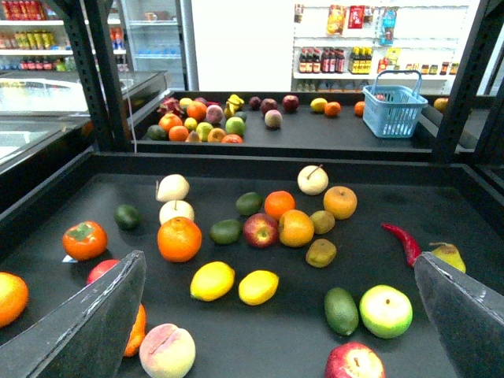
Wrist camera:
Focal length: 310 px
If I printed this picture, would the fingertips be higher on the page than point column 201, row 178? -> no
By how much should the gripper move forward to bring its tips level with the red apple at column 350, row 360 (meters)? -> 0.190
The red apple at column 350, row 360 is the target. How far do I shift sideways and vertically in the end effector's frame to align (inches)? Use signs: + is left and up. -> (-5.2, -14.2)
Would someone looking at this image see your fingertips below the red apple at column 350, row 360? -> no
